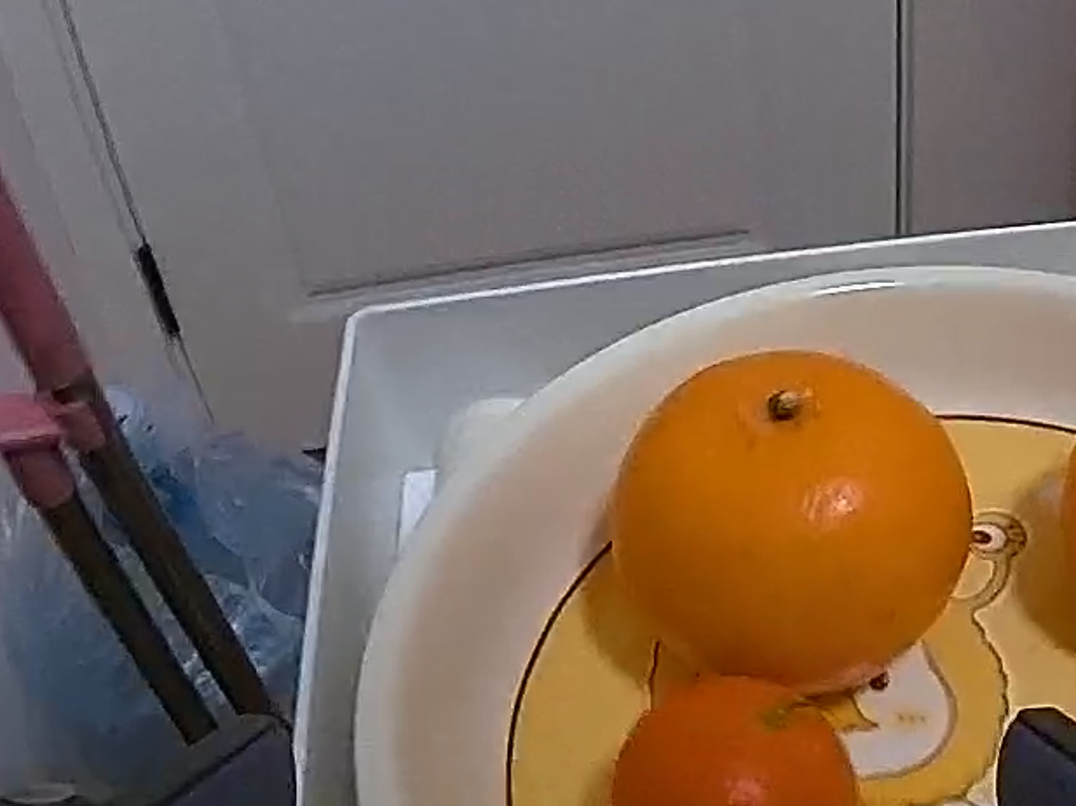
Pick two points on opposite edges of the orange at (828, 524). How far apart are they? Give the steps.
Physical size ≈ 5.9 cm
Endpoints: (616, 485), (966, 550)
Size in pixels = sqrt((966 - 616)^2 + (550 - 485)^2) = 356 px
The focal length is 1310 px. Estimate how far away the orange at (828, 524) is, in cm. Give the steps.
Depth = focal length * physical size / size in pixels = 1310 * 5.9 / 356 = 21.7 cm
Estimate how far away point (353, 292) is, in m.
1.317
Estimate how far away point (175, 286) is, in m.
1.280
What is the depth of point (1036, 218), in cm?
134.5
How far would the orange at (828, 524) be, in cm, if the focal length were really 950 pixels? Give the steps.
Depth = focal length * physical size / size in pixels = 950 * 5.9 / 356 = 15.7 cm
